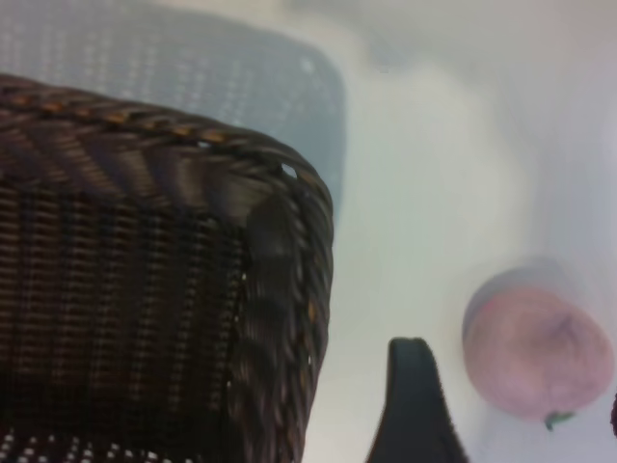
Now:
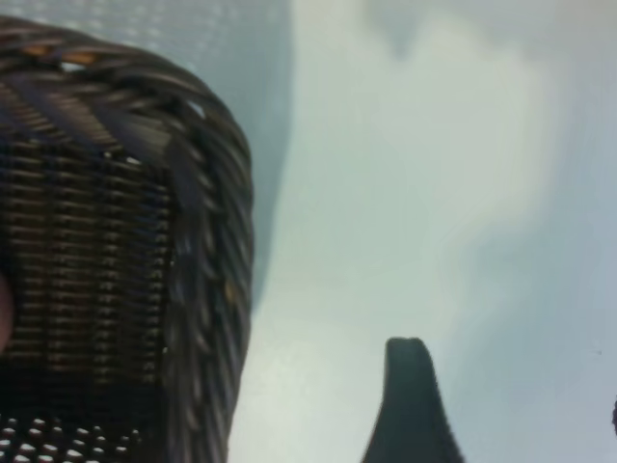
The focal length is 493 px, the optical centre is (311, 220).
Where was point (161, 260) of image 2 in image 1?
[231, 303]
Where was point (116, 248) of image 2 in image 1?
[195, 292]
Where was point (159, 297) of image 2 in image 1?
[228, 335]
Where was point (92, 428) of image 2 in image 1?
[163, 453]
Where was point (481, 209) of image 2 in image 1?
[499, 266]
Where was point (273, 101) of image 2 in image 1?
[327, 175]
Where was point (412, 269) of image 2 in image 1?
[441, 316]
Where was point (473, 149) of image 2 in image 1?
[491, 216]
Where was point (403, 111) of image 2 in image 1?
[432, 184]
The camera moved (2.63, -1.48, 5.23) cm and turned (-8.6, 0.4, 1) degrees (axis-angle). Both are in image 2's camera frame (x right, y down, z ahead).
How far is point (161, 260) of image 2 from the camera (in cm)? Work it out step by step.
In image 1: (231, 303)
Lens distortion: small
Corrected for the turn = (231, 303) rotated by (8.6, -0.4, -1) degrees = (229, 230)
Shift in x = 229 - 161 = 68 px
Pixels from centre = 229 - 311 = -82 px
Depth = (focal length · move right - pixels from centre · move ahead) / shift = (493 · 2.63 - (-82) · 5.23) / 68 = (1296.59 - (-428.86)) / 68 = 1725.45 / 68 = 25.4 cm
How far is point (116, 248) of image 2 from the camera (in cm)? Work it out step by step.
In image 1: (195, 292)
Lens distortion: small
Corrected for the turn = (195, 292) rotated by (8.6, -0.4, -1) degrees = (193, 220)
Shift in x = 193 - 116 = 77 px
Pixels from centre = 193 - 311 = -118 px
Depth = (focal length · move right - pixels from centre · move ahead) / shift = (493 · 2.63 - (-118) · 5.23) / 77 = (1296.59 - (-617.14)) / 77 = 1913.73 / 77 = 24.9 cm
